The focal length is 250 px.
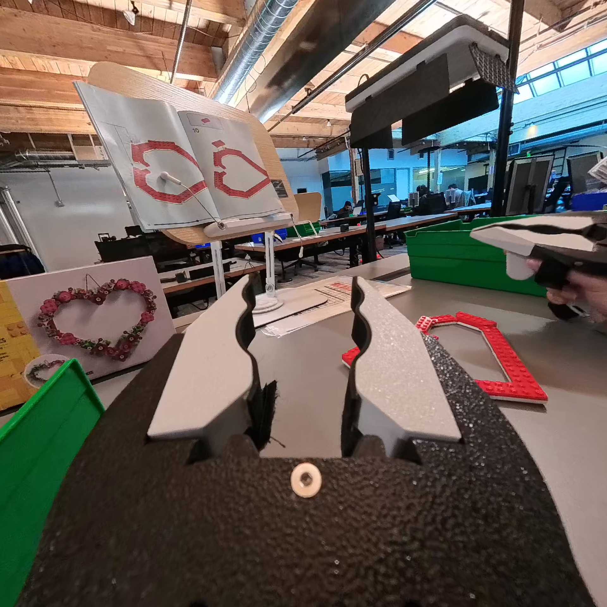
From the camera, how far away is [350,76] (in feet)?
15.794

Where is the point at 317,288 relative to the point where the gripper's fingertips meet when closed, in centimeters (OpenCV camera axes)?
(3.2, -2.0, 44.0)

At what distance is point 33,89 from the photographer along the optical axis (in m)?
3.663

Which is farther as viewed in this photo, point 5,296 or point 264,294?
point 264,294

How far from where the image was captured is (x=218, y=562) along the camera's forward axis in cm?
4.0

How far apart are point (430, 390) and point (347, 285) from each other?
51.7cm

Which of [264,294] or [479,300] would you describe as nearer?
[479,300]

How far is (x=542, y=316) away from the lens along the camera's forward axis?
0.329 meters

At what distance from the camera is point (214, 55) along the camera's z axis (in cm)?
372.6

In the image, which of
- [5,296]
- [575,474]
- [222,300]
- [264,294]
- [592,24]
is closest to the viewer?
[222,300]

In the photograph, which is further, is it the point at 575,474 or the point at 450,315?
the point at 450,315

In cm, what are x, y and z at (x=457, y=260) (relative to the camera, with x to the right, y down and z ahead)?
(28.5, -7.9, 47.2)

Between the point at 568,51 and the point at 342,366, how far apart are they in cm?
712.3

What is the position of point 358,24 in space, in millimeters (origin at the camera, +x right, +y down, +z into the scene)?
(467, -2371, 2167)

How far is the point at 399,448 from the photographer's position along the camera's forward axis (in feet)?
0.212

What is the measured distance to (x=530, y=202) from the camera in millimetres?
1512

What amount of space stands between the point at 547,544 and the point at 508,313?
39.2 centimetres

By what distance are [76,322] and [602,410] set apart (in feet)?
1.680

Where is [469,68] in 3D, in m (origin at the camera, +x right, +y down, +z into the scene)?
(0.327, -0.462, 0.500)

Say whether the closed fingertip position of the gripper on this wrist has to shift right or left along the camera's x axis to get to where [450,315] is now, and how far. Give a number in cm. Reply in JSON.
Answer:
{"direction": "right", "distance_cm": 20.2}

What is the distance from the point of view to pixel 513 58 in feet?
3.864

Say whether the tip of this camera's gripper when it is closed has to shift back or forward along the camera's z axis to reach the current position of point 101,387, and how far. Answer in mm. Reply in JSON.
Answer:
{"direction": "forward", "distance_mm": 159}

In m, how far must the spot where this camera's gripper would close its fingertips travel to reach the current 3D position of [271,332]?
0.257

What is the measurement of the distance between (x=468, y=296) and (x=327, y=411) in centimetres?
34.4

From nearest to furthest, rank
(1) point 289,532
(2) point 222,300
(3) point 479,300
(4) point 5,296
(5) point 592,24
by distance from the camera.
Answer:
(1) point 289,532 < (2) point 222,300 < (4) point 5,296 < (3) point 479,300 < (5) point 592,24

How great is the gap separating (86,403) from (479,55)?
0.710m

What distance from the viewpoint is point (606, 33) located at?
3799 millimetres
